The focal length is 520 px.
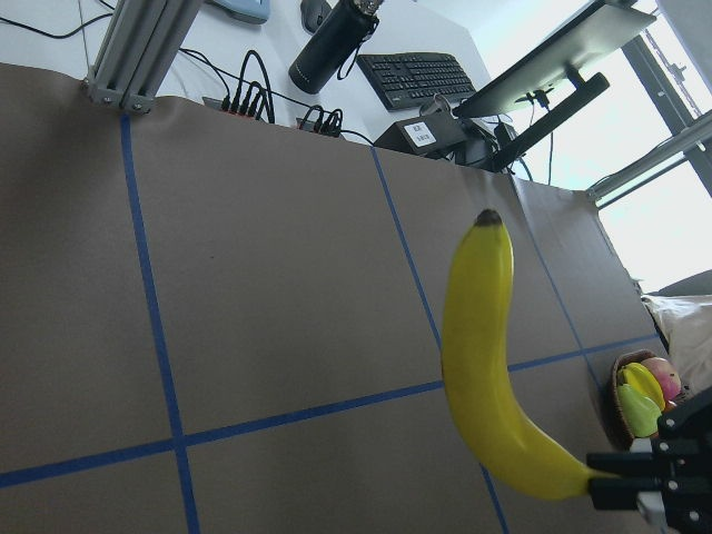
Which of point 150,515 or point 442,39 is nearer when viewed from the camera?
point 150,515

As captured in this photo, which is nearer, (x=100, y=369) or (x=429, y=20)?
(x=100, y=369)

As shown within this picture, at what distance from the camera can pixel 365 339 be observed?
2.160ft

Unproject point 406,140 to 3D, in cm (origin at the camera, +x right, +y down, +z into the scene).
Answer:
(9.9, -25.1, 100.9)

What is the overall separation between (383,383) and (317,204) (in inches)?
10.18

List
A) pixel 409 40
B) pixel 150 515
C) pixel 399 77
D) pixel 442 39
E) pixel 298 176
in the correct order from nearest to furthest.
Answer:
pixel 150 515 → pixel 298 176 → pixel 399 77 → pixel 409 40 → pixel 442 39

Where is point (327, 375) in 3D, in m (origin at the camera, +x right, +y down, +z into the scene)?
(-0.033, 0.123, 0.597)

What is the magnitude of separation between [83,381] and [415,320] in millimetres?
432

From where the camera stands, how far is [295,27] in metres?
1.066

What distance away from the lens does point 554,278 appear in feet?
3.454

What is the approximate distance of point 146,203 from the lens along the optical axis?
551 mm

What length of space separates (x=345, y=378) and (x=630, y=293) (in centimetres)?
95.5

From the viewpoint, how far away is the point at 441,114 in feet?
3.750

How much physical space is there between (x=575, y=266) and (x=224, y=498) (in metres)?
0.933

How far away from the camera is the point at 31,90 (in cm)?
52.5

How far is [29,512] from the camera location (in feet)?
1.235

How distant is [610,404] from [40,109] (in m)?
1.002

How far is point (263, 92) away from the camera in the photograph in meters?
0.791

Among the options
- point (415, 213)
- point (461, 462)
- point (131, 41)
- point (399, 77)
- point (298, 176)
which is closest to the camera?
point (131, 41)

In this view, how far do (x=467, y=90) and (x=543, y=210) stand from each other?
0.469 meters

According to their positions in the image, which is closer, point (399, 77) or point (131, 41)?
point (131, 41)

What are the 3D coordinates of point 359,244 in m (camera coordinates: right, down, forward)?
(0.005, -0.036, 0.732)

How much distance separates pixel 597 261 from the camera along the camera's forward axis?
1.227 metres
